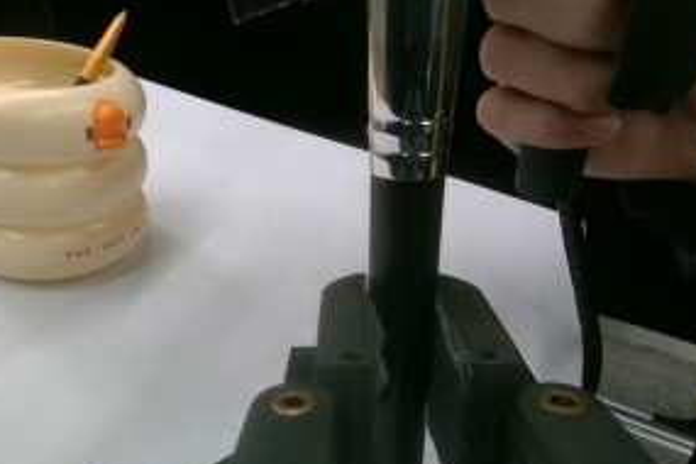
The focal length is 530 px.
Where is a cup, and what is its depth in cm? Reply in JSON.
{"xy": [32, 159], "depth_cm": 23.2}
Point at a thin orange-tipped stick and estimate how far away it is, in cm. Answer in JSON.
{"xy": [103, 47], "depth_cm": 26.9}
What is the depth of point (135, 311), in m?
0.270
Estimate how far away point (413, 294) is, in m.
0.082
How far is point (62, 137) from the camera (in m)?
0.229
